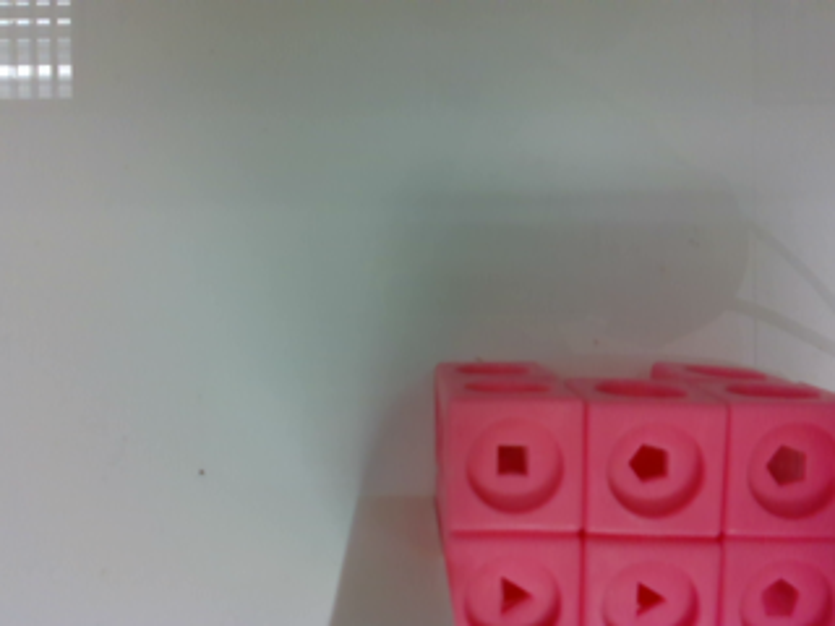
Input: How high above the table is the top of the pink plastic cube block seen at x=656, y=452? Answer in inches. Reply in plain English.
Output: Its top is 1.5 inches up.
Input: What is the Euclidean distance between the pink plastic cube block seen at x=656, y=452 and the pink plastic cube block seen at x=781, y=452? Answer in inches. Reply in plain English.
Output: They're about 0.7 inches apart.
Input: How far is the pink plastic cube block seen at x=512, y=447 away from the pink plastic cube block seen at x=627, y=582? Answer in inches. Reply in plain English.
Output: Estimated: 1.0 inches.
